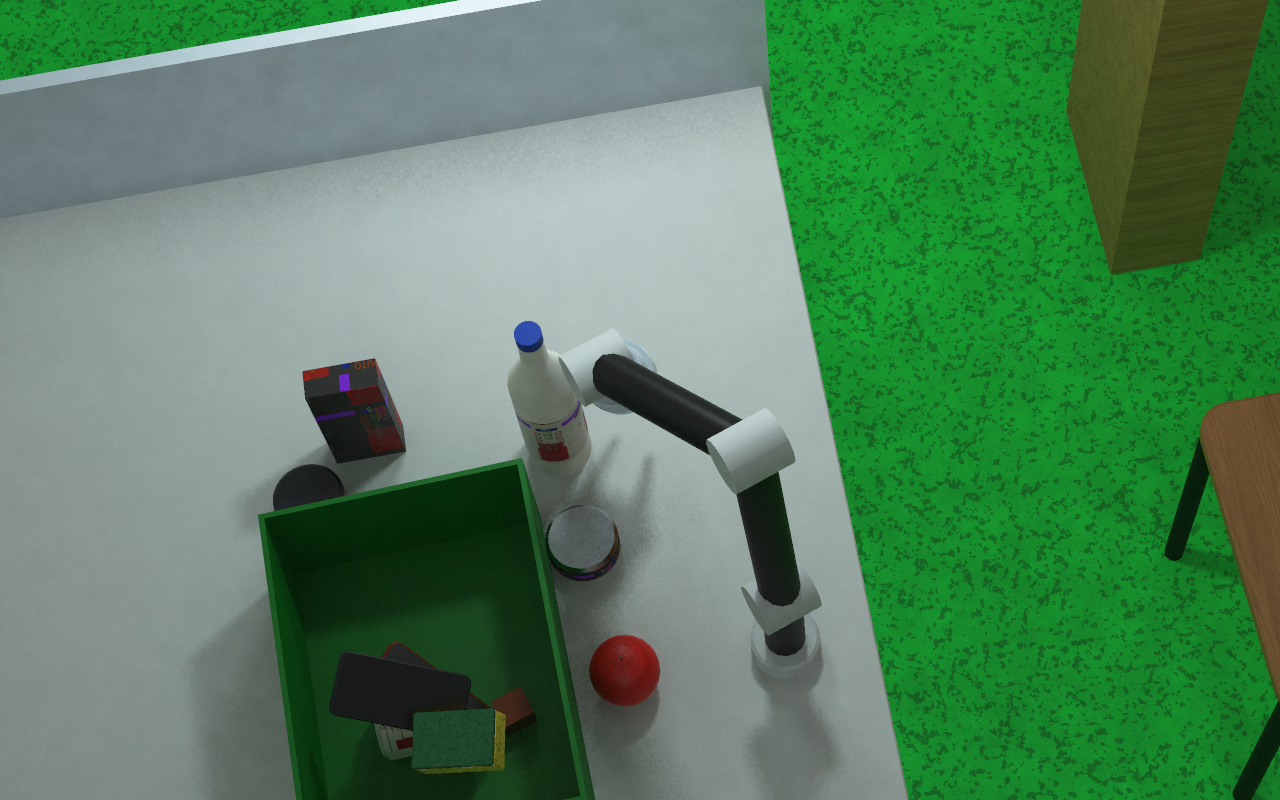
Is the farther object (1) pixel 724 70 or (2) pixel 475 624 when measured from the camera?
(1) pixel 724 70

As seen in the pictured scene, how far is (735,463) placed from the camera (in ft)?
7.347

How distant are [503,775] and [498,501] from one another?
31.0 centimetres

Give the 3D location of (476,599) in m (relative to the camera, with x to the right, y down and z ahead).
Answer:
(-0.190, 0.231, 2.729)

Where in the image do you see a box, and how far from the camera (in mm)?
(354, 410), 2704 mm

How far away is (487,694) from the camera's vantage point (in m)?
2.678

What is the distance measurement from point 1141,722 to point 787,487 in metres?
0.946

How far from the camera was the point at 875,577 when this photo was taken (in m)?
3.561

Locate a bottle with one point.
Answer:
[547,407]

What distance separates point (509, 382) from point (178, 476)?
1.541 ft

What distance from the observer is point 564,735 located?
264.9 cm

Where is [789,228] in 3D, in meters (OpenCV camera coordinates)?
(0.185, -0.212, 2.909)

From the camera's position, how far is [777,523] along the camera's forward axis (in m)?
2.356

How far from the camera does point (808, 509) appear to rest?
2.745 metres

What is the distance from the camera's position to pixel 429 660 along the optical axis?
8.862 ft

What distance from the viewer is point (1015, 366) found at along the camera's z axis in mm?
3693

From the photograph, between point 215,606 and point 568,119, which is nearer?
point 215,606

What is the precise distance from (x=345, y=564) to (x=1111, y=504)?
52.81 inches
